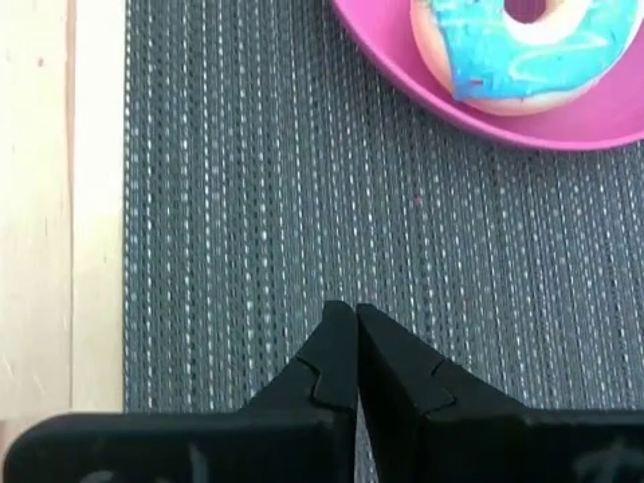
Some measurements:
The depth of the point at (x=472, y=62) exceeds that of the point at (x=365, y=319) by 6.3cm.
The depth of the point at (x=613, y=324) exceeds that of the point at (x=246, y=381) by 2.8cm.
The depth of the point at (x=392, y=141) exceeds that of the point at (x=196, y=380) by 2.7cm.
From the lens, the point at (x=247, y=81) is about 17.6cm away.
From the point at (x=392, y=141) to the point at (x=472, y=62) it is 4.2cm.
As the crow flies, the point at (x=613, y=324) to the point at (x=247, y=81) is 18.3cm.
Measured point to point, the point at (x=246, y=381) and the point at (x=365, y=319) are 8.0cm apart.
